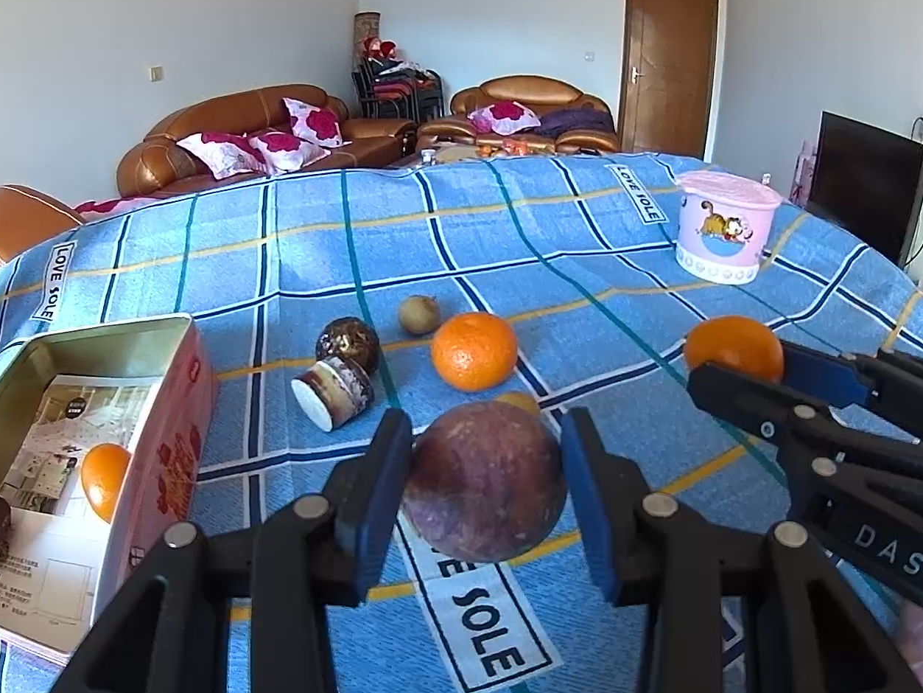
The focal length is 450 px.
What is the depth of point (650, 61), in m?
3.55
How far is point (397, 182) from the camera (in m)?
0.42
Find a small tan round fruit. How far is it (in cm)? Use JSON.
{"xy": [418, 312], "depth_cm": 28.4}
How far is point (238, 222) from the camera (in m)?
0.37
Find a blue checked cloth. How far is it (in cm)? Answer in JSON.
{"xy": [541, 242], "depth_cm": 41.5}
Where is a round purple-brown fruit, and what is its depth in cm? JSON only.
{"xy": [484, 492], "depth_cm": 9.9}
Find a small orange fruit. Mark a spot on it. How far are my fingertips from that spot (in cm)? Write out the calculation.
Where the fingertips would meet: at (484, 423), depth ≈ 13.1 cm
Small orange fruit: at (476, 349), depth ≈ 23.5 cm
Forward = object depth − fingertip depth = 23.5 − 13.1 = 10.4 cm
Right of the fingertips ≈ -0.5 cm
Down from the fingertips ≈ -1.2 cm
Straight-line distance = √(forward² + right² + down²) = √(10.4² + (-0.5)² + (-1.2)²) = 10.5 cm
